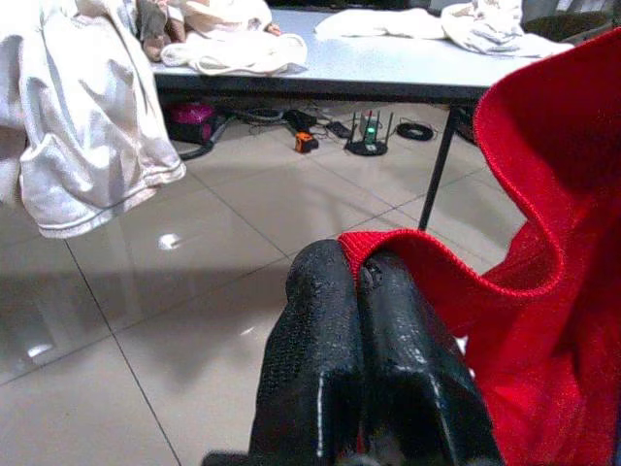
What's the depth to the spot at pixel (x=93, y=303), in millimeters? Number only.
1042
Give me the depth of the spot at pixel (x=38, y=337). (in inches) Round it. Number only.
37
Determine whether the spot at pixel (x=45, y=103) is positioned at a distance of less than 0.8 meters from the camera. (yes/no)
yes
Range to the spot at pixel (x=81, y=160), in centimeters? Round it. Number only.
40
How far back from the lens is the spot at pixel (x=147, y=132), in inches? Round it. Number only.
16
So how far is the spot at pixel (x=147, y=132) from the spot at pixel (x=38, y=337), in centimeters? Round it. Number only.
81
